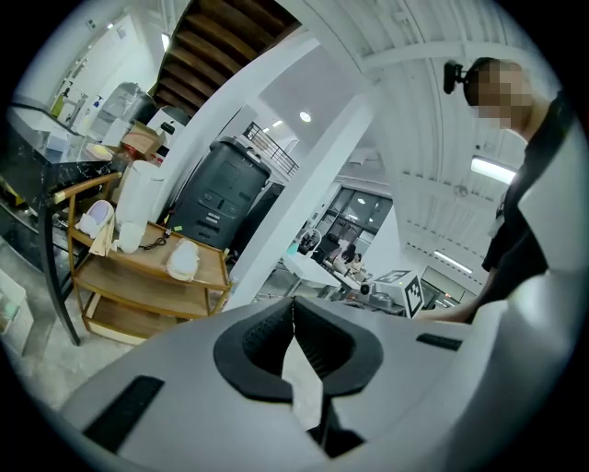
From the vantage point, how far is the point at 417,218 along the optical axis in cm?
277.2

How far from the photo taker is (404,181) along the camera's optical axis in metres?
2.108

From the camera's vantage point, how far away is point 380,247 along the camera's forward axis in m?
4.886

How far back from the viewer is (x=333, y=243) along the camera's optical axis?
295.6 cm

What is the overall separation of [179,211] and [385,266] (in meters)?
5.735

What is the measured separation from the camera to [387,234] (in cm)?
489.2

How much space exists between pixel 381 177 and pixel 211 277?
6.000 m

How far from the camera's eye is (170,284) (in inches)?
21.12

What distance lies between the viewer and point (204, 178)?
91.0 centimetres

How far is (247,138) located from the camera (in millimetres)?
4435

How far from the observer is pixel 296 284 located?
0.978m

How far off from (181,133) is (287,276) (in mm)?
1693

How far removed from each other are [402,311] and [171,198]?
1.669 m

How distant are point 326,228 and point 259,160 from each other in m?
5.321

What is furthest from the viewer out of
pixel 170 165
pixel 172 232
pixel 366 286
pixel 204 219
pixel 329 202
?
pixel 329 202

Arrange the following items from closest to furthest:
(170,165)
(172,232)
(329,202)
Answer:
(172,232), (170,165), (329,202)

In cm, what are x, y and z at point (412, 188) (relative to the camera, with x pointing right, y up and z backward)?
(228.4, 83.4, -210.7)

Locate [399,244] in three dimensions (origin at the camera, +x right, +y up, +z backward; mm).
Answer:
(3990, -475, -4443)

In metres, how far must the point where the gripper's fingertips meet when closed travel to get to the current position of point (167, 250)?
0.635

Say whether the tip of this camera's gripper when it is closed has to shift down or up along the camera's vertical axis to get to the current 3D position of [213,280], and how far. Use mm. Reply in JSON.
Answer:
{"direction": "down", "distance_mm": 146}

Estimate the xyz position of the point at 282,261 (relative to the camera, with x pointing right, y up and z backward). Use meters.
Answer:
(-0.086, -0.245, -1.144)

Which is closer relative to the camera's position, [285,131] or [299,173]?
[299,173]

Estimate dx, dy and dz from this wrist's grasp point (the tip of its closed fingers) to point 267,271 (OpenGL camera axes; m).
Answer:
(-0.224, -0.275, -1.010)

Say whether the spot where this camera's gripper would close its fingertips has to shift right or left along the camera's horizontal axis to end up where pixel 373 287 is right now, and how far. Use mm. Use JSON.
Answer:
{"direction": "right", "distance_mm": 127}

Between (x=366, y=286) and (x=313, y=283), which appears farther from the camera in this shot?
(x=313, y=283)

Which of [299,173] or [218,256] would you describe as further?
[299,173]

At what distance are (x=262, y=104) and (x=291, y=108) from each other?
1.103 meters
